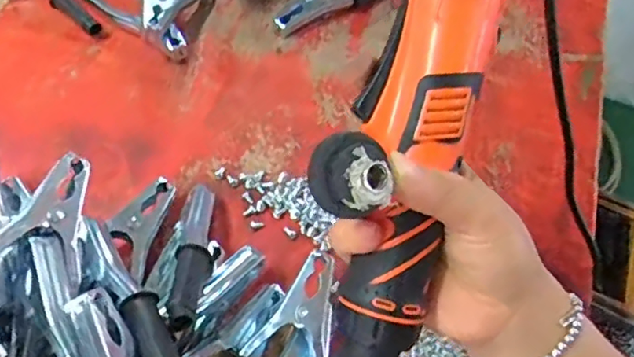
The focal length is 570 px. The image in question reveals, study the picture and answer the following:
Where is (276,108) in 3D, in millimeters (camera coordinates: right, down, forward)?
(-40, -68, 554)

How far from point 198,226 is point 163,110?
16.1 centimetres

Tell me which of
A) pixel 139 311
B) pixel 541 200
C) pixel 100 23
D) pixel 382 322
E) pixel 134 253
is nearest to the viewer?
pixel 382 322

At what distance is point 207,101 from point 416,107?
347 mm

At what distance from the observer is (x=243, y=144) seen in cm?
53.0

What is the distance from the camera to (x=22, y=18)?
1.966ft

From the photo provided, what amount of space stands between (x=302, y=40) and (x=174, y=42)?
0.13 meters

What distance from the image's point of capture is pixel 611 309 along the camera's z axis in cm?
75.6

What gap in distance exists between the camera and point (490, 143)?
1.812 ft

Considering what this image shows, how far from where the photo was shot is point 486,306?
0.27m

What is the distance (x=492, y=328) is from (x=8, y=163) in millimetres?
451

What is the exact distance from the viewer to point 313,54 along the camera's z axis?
58.8cm

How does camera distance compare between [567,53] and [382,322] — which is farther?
[567,53]

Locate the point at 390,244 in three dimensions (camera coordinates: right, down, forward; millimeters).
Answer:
(32, 28, 246)

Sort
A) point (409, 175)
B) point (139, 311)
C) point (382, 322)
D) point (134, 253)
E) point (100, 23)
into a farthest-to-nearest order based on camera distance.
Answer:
point (100, 23)
point (134, 253)
point (139, 311)
point (382, 322)
point (409, 175)

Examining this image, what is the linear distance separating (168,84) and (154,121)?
0.140 feet

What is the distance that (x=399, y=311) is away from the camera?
0.25 m

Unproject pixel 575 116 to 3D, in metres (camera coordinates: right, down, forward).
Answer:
(0.266, -0.064, 0.576)

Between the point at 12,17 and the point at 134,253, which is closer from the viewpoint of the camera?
the point at 134,253

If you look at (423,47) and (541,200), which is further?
(541,200)

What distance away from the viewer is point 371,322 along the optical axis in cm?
24.9

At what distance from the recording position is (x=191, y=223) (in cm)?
44.2

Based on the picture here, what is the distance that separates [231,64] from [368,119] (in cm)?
35.2
